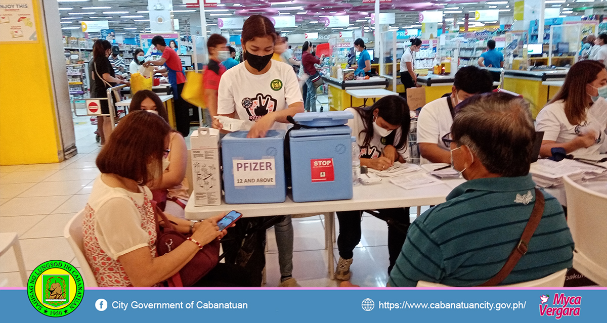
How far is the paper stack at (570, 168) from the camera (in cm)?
222.9
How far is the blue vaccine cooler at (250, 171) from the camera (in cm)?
193.5
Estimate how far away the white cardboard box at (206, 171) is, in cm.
193.5
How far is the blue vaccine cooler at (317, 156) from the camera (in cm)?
193.9
